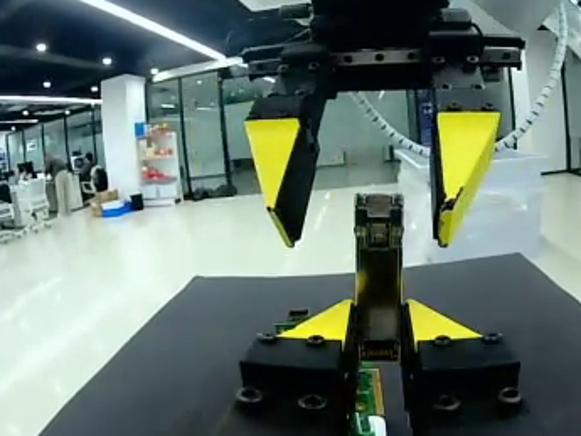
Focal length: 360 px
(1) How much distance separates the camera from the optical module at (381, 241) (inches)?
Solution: approximately 4.1in
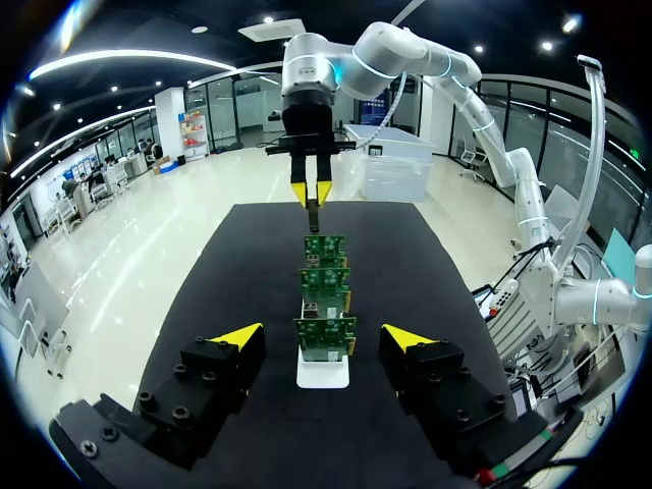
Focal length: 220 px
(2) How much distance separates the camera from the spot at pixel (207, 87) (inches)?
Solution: approximately 152.7in
